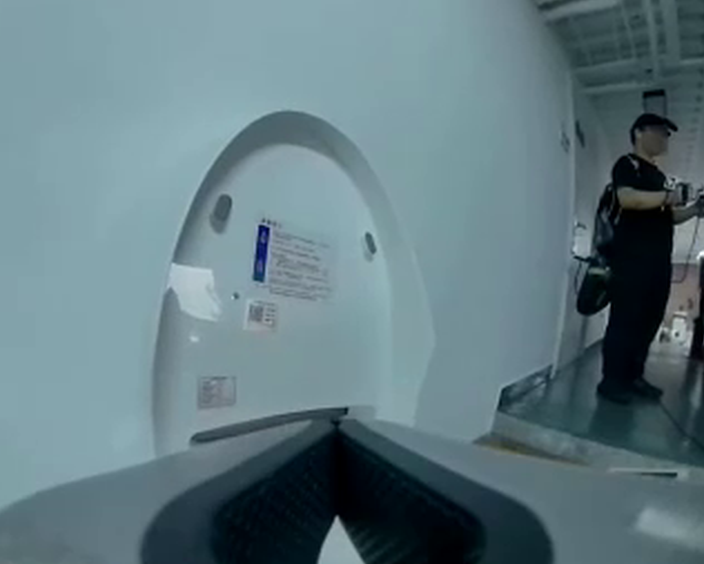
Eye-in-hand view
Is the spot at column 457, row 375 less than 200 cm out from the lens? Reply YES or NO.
YES.

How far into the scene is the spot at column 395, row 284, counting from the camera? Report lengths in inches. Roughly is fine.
23

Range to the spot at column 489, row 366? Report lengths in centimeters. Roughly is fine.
117

